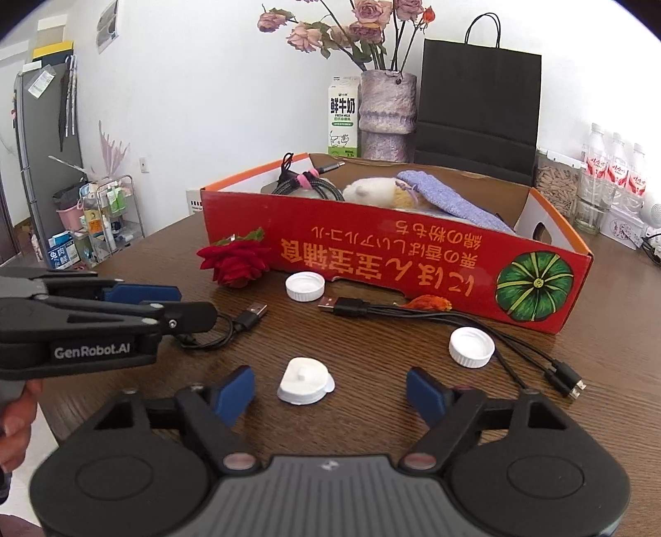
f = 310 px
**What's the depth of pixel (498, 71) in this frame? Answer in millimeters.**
410 mm from the camera.

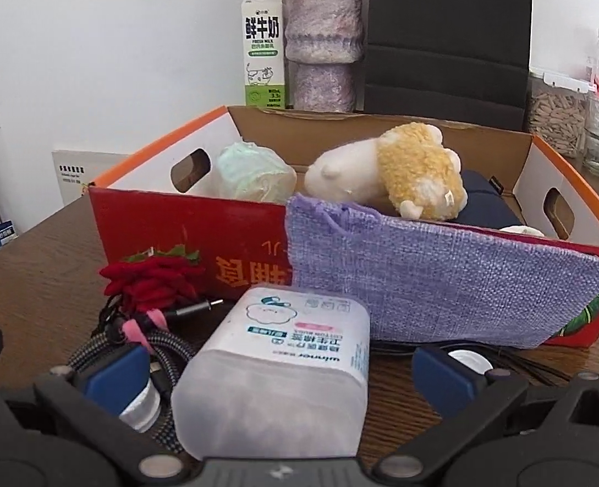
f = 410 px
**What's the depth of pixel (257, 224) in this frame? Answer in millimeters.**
211 mm from the camera.

